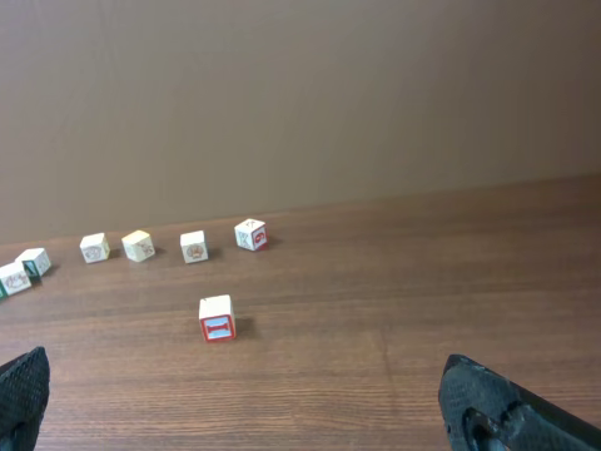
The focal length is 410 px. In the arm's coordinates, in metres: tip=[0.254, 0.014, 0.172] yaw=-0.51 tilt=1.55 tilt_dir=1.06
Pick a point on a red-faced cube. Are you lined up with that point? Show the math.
Red-faced cube: at (251, 231)
Going straight down, the gripper lands: below the picture
Error right in the picture ~ -0.018 m
Error up in the picture ~ 0.393 m
Picture right, in the arm's axes = (cos(yaw), sin(yaw)) = (cos(-0.51), sin(-0.51)) = (0.873, -0.488)
Picture up, in the arm's axes = (-sin(yaw), cos(yaw)) = (0.488, 0.873)
Move = error right * picture right + error up * picture up = -0.018 * (0.873, -0.488) + 0.393 * (0.488, 0.873) = (0.176, 0.352) m
New position = tip + move = (0.254, 0.014) + (0.176, 0.352) = (0.430, 0.366) m
Length of the move = sqrt(0.176**2 + 0.352**2) = 0.394 m
Lined up (within 0.02 m)? 0.394 >= 0.02, so no
